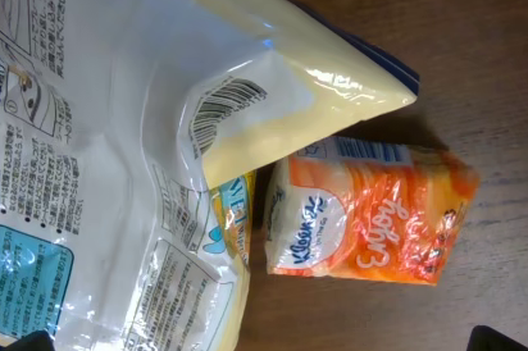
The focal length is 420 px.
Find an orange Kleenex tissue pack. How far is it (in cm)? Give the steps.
Pixel: (365, 217)
Edge pixels: (267, 203), (462, 216)
Size in pixels = sqrt((462 - 267)^2 + (216 - 203)^2) = 195 px
True size: about 7.5 cm
Distance from the camera = focal length * true size / size in pixels = 420 * 7.5 / 195 = 16.2 cm
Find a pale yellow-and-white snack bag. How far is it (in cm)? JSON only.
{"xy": [98, 217], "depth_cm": 15.4}
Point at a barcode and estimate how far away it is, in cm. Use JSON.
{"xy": [231, 106], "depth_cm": 11.0}
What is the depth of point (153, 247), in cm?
15.4
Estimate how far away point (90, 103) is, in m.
0.110
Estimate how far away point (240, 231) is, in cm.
17.5
